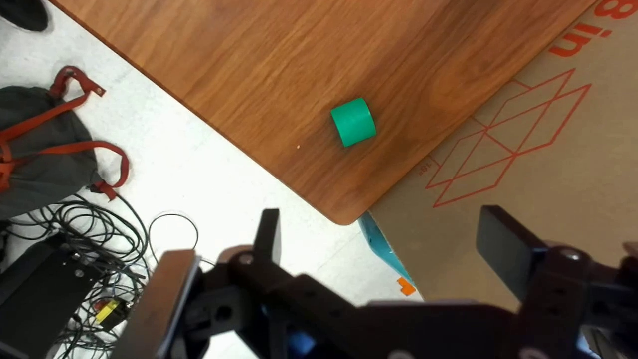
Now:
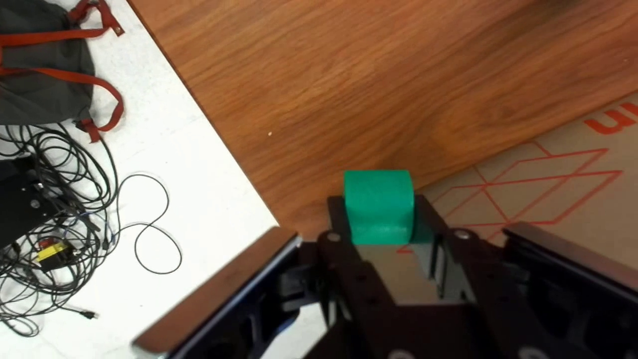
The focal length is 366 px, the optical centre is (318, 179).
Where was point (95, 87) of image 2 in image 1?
[96, 149]
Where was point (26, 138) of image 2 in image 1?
[49, 217]
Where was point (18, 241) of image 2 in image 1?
[76, 312]
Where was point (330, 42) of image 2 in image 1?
[325, 58]
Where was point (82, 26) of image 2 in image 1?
[66, 98]
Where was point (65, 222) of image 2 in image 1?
[110, 281]
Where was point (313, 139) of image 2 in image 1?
[335, 139]
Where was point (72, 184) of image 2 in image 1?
[104, 245]
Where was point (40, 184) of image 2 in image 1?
[76, 254]
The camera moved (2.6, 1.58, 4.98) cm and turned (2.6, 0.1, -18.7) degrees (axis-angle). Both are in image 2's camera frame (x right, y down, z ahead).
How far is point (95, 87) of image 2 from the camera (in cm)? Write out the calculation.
Match in image 1: (96, 149)
Lens distortion: small
Corrected for the turn = (96, 149) rotated by (-2.6, -0.1, 18.7) degrees = (115, 96)
Parallax in x = 115 - 95 = 20 px
Pixels from centre = 115 - 318 = -203 px
Depth = (focal length * move right - pixels from centre * move ahead) / parallax = (366 * 2.6 - (-203) * 4.98) / 20 = (951.6 - (-1010.94)) / 20 = 1962.54 / 20 = 98.1 cm
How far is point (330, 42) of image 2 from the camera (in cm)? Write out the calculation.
Match in image 1: (325, 58)
Lens distortion: small
Corrected for the turn = (325, 58) rotated by (-2.6, -0.1, 18.7) degrees = (360, 84)
Parallax in y = 84 - 42 = 42 px
Pixels from centre = 84 - 179 = -95 px
Depth = (focal length * move down - pixels from centre * move ahead) / parallax = (366 * 1.58 - (-95) * 4.98) / 42 = (578.28 - (-473.1)) / 42 = 1051.38 / 42 = 25.0 cm
